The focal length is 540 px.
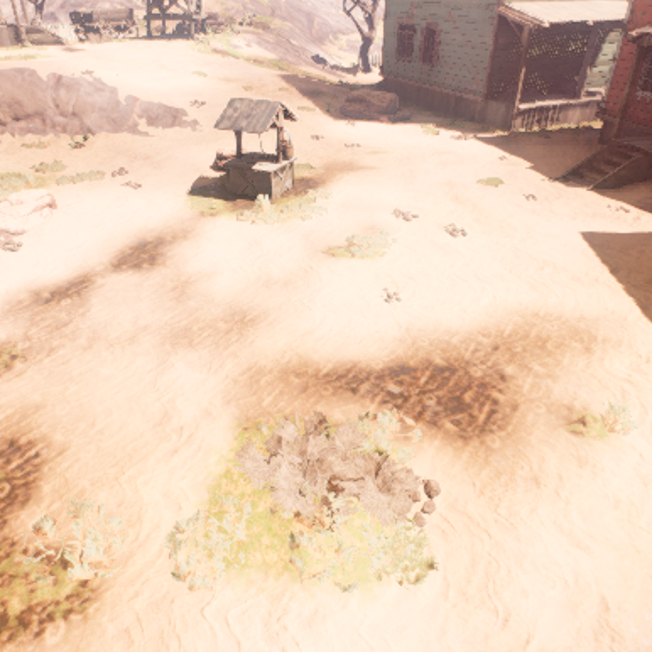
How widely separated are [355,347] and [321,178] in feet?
29.3

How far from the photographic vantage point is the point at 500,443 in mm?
6721

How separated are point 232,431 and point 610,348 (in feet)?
19.2

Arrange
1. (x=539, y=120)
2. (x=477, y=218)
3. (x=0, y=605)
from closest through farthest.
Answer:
(x=0, y=605) < (x=477, y=218) < (x=539, y=120)

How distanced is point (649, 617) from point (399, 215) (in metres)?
9.66

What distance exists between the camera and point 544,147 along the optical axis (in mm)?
18645

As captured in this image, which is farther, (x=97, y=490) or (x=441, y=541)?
(x=97, y=490)

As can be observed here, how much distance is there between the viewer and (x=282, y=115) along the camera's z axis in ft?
45.3

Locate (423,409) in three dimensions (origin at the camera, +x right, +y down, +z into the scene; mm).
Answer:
(1251, 1097, 7199)

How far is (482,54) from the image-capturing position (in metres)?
21.2

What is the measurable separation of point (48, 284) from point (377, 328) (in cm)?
636

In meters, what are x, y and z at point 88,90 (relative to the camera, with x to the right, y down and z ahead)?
(-9.19, -9.08, 20.23)

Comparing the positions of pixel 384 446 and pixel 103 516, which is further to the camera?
pixel 384 446

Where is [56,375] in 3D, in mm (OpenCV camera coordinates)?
(-3977, 732, 7726)

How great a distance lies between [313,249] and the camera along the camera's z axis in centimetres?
1144

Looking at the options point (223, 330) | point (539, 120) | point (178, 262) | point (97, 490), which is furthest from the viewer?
point (539, 120)

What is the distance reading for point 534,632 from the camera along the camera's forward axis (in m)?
4.82

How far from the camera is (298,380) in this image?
7.61m

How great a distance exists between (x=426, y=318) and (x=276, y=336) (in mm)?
2556

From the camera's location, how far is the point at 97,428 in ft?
22.4

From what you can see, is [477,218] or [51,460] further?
[477,218]

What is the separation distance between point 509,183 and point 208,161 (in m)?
9.28

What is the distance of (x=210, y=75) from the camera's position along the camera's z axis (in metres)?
25.7
